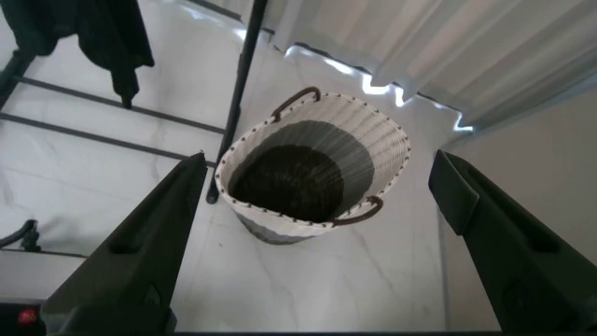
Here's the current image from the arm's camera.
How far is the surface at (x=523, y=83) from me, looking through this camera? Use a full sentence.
Seen from the camera, the surface at (x=523, y=83) lies at a depth of 1295 millimetres.
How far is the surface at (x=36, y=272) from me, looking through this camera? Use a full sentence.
Seen from the camera, the surface at (x=36, y=272) lies at a depth of 616 millimetres.
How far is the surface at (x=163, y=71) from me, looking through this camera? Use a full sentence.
Seen from the camera, the surface at (x=163, y=71) lies at a depth of 1154 millimetres.
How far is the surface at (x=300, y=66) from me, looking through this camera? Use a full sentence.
Seen from the camera, the surface at (x=300, y=66) lies at a depth of 1375 millimetres.
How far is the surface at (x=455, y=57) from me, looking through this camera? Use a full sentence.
Seen from the camera, the surface at (x=455, y=57) lies at a depth of 1199 millimetres.
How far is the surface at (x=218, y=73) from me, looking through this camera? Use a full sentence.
Seen from the camera, the surface at (x=218, y=73) lies at a depth of 1228 millimetres.
